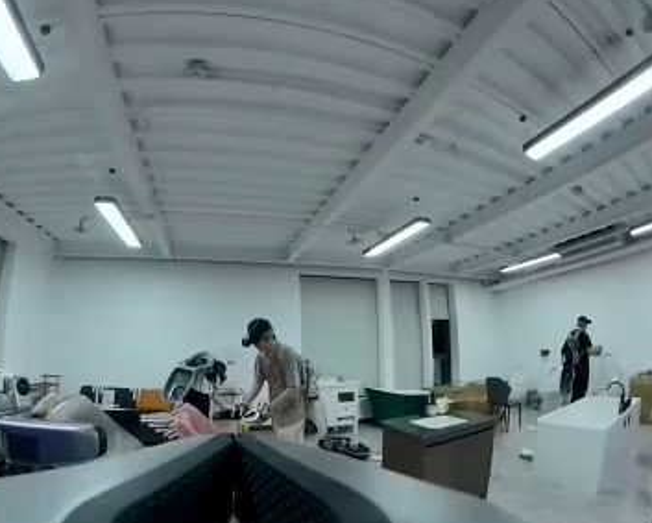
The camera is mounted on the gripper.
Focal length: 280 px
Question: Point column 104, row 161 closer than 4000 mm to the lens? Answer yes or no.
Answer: Yes

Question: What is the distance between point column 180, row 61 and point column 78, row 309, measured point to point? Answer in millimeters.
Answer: Around 3935 mm, point to point.

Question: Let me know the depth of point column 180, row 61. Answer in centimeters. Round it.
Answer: About 136 cm from the camera.

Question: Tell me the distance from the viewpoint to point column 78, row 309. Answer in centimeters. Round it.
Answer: Somewhere near 315 cm.

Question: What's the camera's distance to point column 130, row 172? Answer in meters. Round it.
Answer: Somewhere near 1.90 m.

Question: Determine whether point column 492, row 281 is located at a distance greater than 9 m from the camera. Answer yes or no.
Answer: No

